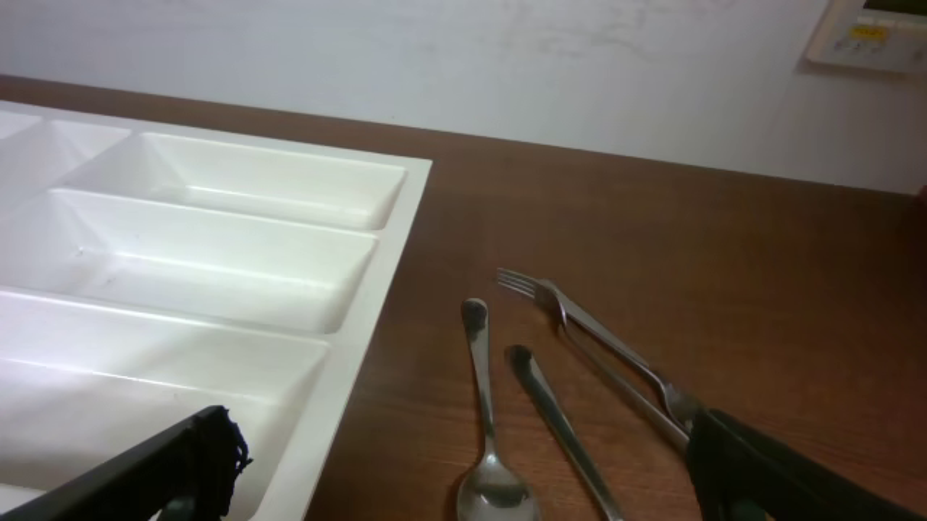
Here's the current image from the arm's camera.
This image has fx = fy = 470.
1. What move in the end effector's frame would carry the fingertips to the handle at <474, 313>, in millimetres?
10 millimetres right / 109 millimetres down / 226 millimetres forward
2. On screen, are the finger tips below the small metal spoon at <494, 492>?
no
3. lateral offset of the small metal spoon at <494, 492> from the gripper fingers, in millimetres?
18 millimetres right
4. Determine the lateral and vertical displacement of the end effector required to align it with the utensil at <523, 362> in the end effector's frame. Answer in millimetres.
42 millimetres right / 122 millimetres down
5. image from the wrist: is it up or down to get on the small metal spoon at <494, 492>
down
